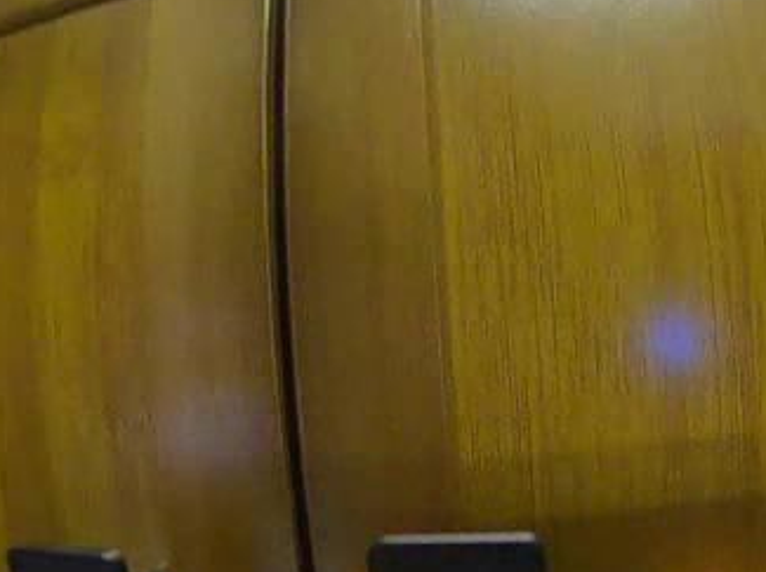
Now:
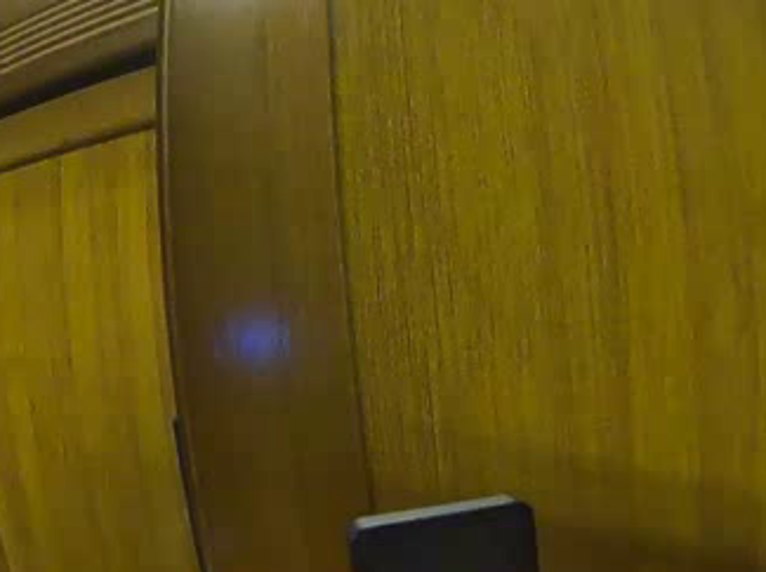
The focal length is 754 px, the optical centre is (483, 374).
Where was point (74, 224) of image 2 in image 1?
out of view
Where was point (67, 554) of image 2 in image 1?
out of view
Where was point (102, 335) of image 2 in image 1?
out of view
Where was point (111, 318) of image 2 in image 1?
out of view
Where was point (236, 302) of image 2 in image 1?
moved
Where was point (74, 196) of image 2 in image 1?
out of view
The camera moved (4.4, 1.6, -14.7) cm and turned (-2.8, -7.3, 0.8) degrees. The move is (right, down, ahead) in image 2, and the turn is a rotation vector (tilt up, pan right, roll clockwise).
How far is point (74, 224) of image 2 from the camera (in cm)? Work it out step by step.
Same point in image 1: out of view, so can't triangulate
Depth ~ 33.8 cm
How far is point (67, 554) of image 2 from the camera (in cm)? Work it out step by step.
Same point in image 1: out of view, so can't triangulate
Depth ~ 37.3 cm
